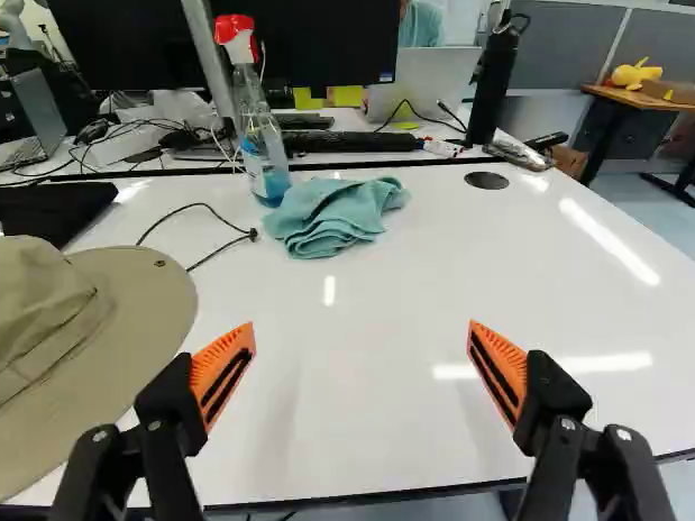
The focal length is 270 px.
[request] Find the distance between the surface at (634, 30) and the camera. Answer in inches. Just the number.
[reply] 62.0
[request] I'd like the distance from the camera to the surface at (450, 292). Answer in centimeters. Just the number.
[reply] 32.8
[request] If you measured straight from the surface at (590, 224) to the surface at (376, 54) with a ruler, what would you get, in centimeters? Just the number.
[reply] 59.6
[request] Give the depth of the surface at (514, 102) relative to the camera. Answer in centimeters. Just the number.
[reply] 199.0
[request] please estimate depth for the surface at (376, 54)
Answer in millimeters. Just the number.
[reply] 658
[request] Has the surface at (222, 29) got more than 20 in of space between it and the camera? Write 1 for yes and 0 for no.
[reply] 0
